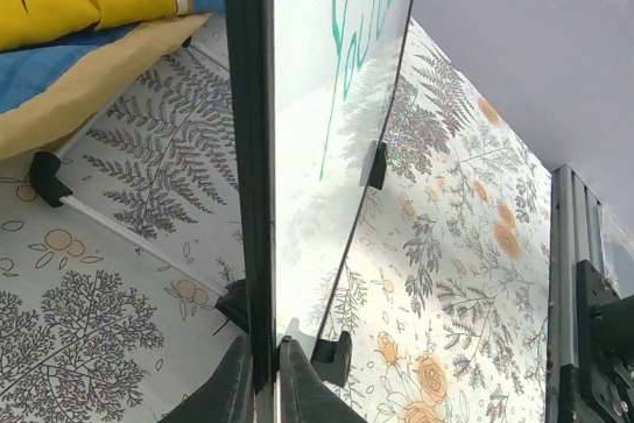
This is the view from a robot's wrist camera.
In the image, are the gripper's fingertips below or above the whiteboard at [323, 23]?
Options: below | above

below

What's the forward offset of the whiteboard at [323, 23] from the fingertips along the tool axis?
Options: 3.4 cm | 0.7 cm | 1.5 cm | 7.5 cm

3.4 cm

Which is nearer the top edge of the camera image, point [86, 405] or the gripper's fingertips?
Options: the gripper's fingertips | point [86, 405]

the gripper's fingertips

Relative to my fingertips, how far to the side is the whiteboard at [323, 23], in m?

Right: 0.013 m.

